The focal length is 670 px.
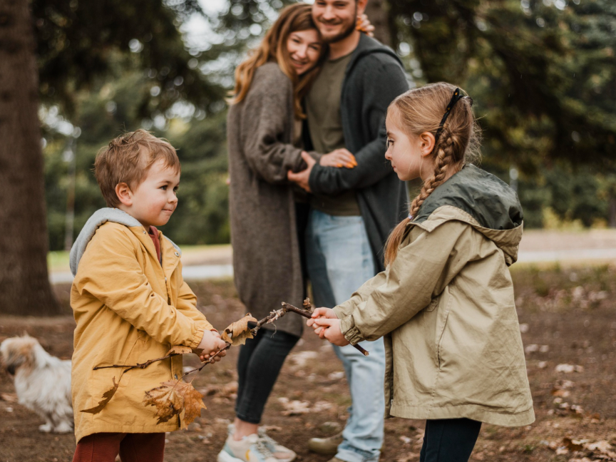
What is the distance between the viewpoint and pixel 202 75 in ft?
39.0

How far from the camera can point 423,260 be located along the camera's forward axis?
213cm

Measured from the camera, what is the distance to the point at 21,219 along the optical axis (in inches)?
282

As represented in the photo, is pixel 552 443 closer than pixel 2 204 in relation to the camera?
Yes

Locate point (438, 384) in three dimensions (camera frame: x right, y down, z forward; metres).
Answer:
(0.42, 0.49, 2.14)

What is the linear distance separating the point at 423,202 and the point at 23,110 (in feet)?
20.1

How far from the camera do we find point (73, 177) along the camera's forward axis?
111ft

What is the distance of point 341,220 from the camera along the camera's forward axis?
10.9 ft

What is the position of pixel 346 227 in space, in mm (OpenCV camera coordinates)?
(191, -19, 3298)

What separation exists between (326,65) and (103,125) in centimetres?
3430

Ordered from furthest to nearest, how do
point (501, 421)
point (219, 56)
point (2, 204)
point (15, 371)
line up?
point (219, 56) → point (2, 204) → point (15, 371) → point (501, 421)

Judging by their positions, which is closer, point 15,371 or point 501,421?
point 501,421

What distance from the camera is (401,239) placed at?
7.38 feet

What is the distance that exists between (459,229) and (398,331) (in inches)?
16.2

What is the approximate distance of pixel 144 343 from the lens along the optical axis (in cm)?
230

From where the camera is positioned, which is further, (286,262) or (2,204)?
(2,204)

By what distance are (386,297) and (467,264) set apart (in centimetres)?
28

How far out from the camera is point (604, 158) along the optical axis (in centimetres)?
1090

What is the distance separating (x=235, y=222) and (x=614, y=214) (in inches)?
1416

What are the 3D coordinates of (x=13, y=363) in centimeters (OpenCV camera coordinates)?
(-170, 77, 386)

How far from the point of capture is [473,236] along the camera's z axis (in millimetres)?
2152

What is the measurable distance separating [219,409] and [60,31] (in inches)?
315

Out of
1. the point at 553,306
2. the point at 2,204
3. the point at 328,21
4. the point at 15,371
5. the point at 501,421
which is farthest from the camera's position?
the point at 553,306
